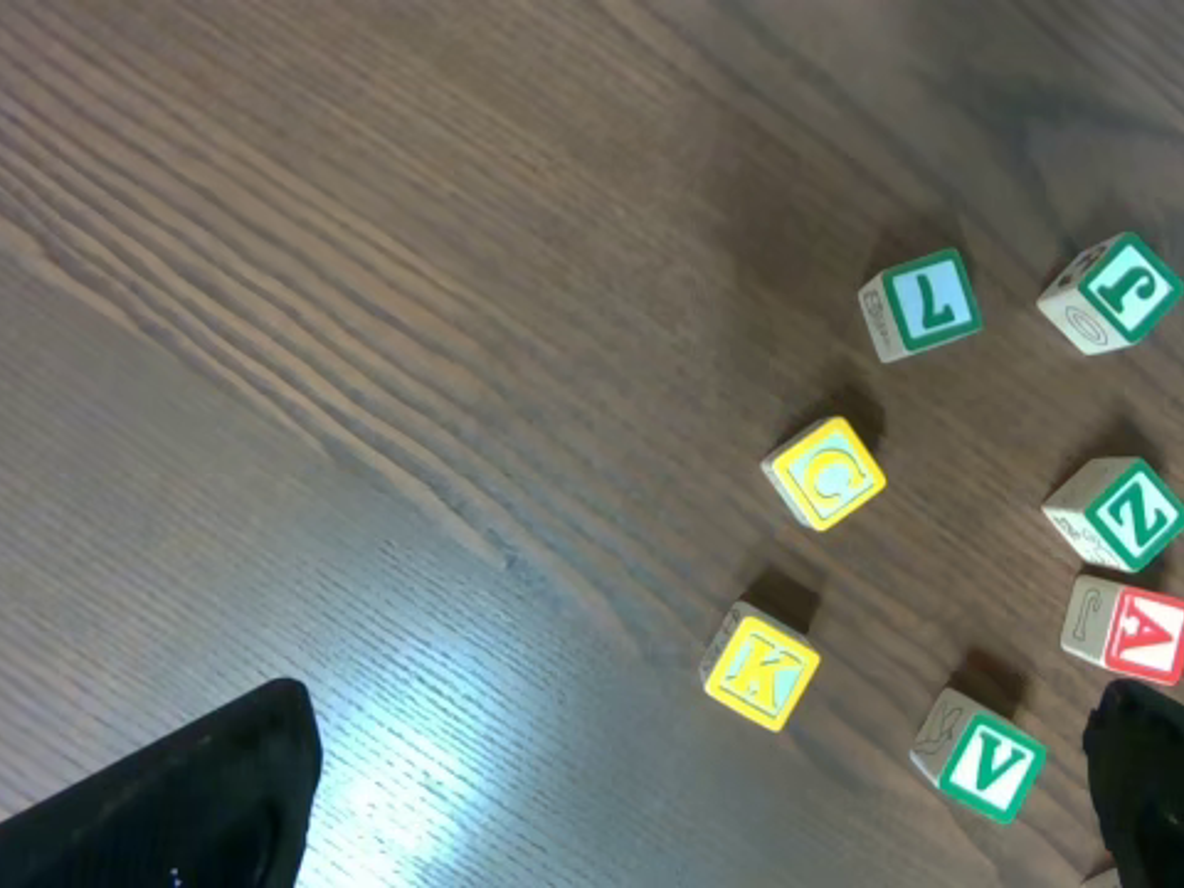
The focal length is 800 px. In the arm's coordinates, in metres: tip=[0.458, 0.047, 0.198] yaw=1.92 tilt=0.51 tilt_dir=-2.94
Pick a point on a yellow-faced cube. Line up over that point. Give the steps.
Yellow-faced cube: pixel (825, 472)
Spot straight below the gripper: (647, 563)
Gap right in the picture ≈ 0.059 m
Gap up in the picture ≈ 0.035 m
Picture right, in the arm's axes = (cos(yaw), sin(yaw)) = (cos(1.92), sin(1.92)) = (-0.342, 0.940)
Picture up, in the arm's axes = (-sin(yaw), cos(yaw)) = (-0.940, -0.342)
Move = gap right × picture right + gap up × picture up = 0.059 × (-0.342, 0.940) + 0.035 × (-0.940, -0.342) = (-0.053, 0.043) m
New position = tip + move = (0.458, 0.047) + (-0.053, 0.043) = (0.405, 0.090) m
Distance to move = √((-0.053)² + 0.043²) = 0.068 m
Lined up before the move (within 0.02 m)? 0.068 ≥ 0.02, so no
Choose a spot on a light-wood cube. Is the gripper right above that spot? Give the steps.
Light-wood cube: pixel (1116, 509)
Spot straight below the gripper: (647, 563)
Gap right in the picture ≈ 0.163 m
Gap up in the picture ≈ 0.024 m
Picture right, in the arm's axes = (cos(yaw), sin(yaw)) = (cos(1.92), sin(1.92)) = (-0.342, 0.940)
Picture up, in the arm's axes = (-sin(yaw), cos(yaw)) = (-0.940, -0.342)
Move = gap right × picture right + gap up × picture up = 0.163 × (-0.342, 0.940) + 0.024 × (-0.940, -0.342) = (-0.078, 0.145) m
New position = tip + move = (0.458, 0.047) + (-0.078, 0.145) = (0.380, 0.192) m
Distance to move = √((-0.078)² + 0.145²) = 0.165 m
Lined up (within 0.02 m)? 0.165 ≥ 0.02, so no
